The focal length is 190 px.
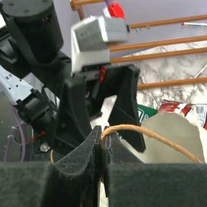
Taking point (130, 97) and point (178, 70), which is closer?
point (130, 97)

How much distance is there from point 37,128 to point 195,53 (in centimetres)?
65.3

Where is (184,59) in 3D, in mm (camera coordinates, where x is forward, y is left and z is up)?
(734, -317, 172)

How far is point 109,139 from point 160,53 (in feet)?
2.384

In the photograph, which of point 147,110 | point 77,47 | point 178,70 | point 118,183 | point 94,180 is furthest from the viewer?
point 178,70

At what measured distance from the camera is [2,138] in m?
0.632

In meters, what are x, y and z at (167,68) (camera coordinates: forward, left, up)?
(0.718, -0.246, 0.134)

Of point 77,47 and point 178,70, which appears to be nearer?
point 77,47

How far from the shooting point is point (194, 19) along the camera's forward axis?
2.080 ft

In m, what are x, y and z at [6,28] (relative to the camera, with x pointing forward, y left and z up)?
(0.301, 0.150, 0.117)

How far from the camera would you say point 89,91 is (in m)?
0.254

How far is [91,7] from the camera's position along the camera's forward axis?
0.670 metres

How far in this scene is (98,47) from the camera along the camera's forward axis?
0.205m

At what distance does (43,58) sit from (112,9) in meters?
0.112

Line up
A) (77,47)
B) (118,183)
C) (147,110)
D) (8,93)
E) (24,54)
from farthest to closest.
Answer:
(147,110) > (8,93) > (24,54) > (77,47) > (118,183)

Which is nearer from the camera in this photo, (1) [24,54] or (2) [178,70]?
(1) [24,54]

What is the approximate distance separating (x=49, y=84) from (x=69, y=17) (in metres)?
0.509

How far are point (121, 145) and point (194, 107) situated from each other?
48.2 centimetres

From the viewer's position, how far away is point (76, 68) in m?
0.213

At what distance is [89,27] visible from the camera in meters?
0.190

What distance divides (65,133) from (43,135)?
0.409 m

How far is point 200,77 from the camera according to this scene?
0.657 m

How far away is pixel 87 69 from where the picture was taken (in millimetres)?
223
